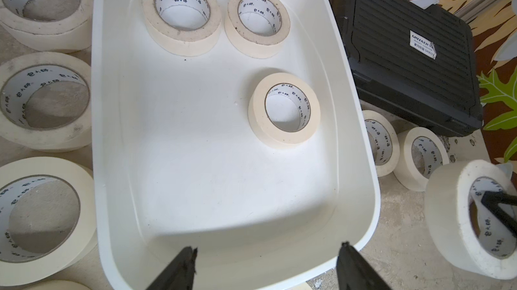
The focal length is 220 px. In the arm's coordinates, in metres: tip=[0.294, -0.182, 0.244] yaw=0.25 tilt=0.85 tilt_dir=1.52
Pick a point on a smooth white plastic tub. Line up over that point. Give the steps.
Smooth white plastic tub: at (192, 185)
Where the gripper would land: (218, 229)
Offset right in the picture ~ -0.039 m
Offset up in the picture ~ 0.055 m
Picture right, in the arm's axes = (cos(yaw), sin(yaw)) = (cos(0.25), sin(0.25)) = (0.969, 0.247)
Picture up, in the arm's axes = (-sin(yaw), cos(yaw)) = (-0.247, 0.969)
Move = offset right * picture right + offset up * picture up = -0.039 * (0.969, 0.247) + 0.055 * (-0.247, 0.969) = (-0.051, 0.044) m
New position = tip + move = (0.294, -0.182) + (-0.051, 0.044) = (0.243, -0.138) m
Length of the move = sqrt((-0.051)**2 + 0.044**2) = 0.067 m
Lined up before the move (within 0.02 m)? 0.067 >= 0.02, so no
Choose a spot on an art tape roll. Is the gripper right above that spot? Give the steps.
Art tape roll: at (20, 271)
Where the gripper would land: (218, 229)
Offset right in the picture ~ -0.187 m
Offset up in the picture ~ -0.031 m
Picture right, in the arm's axes = (cos(yaw), sin(yaw)) = (cos(0.25), sin(0.25)) = (0.969, 0.247)
Picture up, in the arm's axes = (-sin(yaw), cos(yaw)) = (-0.247, 0.969)
Move = offset right * picture right + offset up * picture up = -0.187 * (0.969, 0.247) + (-0.031) * (-0.247, 0.969) = (-0.174, -0.076) m
New position = tip + move = (0.294, -0.182) + (-0.174, -0.076) = (0.120, -0.258) m
Length of the move = sqrt((-0.174)**2 + (-0.076)**2) = 0.190 m
Lined up (within 0.02 m)? 0.190 >= 0.02, so no
